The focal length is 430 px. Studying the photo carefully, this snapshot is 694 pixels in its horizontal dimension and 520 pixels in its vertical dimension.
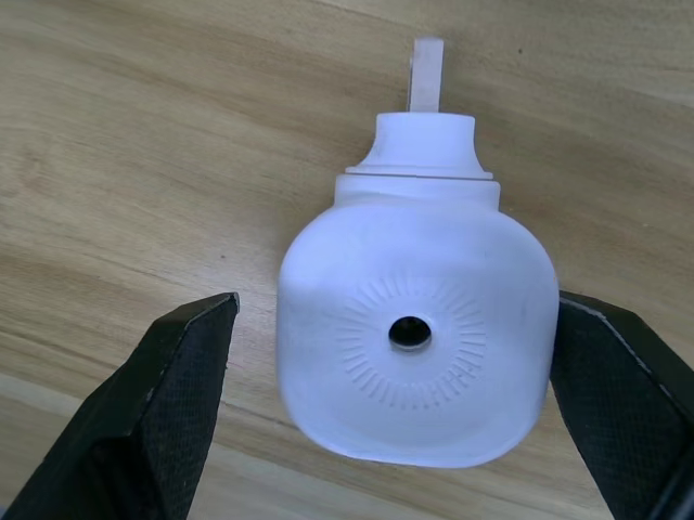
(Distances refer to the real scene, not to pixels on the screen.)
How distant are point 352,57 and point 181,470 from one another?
9.7 centimetres

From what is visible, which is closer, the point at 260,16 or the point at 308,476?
the point at 260,16

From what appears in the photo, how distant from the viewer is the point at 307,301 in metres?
0.085

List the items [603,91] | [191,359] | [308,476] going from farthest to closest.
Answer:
[308,476]
[603,91]
[191,359]

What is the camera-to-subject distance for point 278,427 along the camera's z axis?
0.129 metres

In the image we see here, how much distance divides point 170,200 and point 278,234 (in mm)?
32

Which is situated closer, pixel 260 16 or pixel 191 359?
pixel 191 359

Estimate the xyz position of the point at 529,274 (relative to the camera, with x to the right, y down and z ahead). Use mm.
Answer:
(34, 3, 80)

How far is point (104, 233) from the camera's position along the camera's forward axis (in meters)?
0.121

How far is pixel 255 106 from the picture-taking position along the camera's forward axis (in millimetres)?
110

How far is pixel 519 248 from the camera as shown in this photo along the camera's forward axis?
80mm

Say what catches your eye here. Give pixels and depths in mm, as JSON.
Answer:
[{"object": "small white rounded plastic heater", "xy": [418, 326], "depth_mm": 87}]

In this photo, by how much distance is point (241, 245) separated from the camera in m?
0.119

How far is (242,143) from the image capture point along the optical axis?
11.2 cm

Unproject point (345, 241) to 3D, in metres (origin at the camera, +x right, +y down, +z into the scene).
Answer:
(-0.001, -0.004, 0.080)

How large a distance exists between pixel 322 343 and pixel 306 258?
18 mm

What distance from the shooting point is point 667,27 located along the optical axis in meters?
0.099

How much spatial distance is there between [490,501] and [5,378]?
0.523ft
